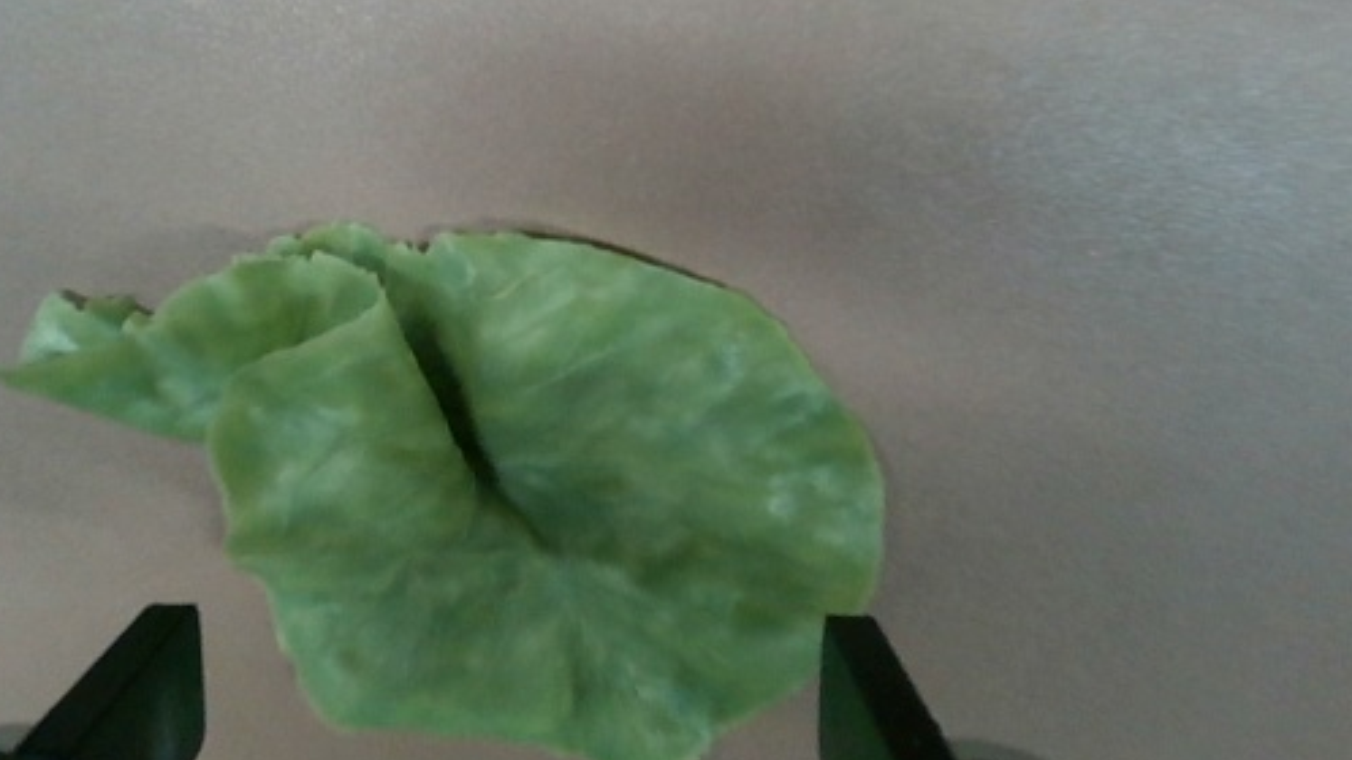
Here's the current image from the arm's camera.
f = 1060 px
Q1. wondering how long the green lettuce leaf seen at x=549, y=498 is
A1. 15.3 cm

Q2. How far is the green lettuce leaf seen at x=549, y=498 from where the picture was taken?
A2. 18.7 cm

